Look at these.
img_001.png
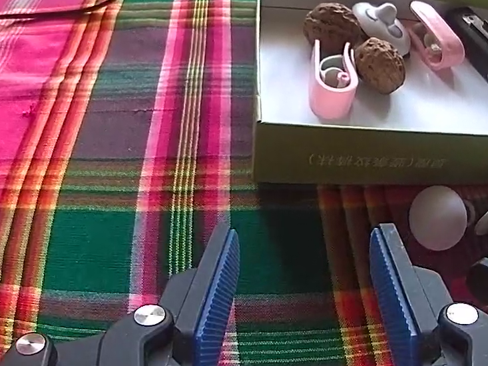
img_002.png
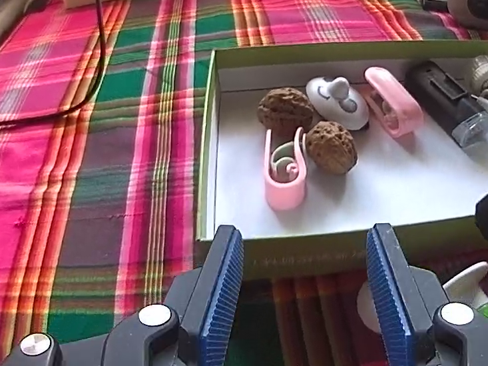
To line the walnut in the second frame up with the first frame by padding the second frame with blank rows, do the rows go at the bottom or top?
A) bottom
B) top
A
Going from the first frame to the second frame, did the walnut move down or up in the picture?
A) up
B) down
B
